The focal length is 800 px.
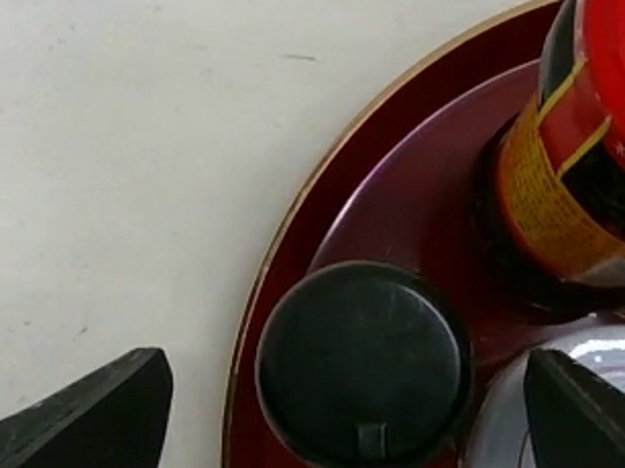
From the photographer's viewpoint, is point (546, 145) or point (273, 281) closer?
point (546, 145)

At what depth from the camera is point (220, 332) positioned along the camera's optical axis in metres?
0.26

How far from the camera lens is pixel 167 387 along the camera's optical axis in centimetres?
15.5

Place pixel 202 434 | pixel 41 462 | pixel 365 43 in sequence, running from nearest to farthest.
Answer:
pixel 41 462 < pixel 202 434 < pixel 365 43

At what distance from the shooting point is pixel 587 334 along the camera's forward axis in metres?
0.16

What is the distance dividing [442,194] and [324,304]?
121mm

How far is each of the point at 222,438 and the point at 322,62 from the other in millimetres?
130

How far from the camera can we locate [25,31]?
0.917 ft

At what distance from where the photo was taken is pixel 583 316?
24.8cm

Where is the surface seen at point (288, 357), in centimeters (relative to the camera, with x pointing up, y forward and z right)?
(-2.3, 14.7, -0.4)

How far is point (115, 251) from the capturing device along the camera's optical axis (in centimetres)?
26.3

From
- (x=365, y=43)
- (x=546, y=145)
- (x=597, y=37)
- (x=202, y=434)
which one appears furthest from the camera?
(x=365, y=43)

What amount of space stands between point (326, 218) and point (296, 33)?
6.9 centimetres

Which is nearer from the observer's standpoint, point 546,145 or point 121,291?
point 546,145

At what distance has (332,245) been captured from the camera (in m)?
0.25

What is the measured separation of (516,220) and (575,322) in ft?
0.21

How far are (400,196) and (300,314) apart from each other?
118 mm

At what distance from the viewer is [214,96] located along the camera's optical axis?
10.74 inches

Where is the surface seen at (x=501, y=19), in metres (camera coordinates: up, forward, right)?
(0.066, 0.246, 0.059)

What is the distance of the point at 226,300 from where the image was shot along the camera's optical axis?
259 mm

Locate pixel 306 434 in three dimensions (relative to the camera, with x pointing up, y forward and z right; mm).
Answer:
(-37, 144, -1)

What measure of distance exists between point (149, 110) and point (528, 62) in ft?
0.42
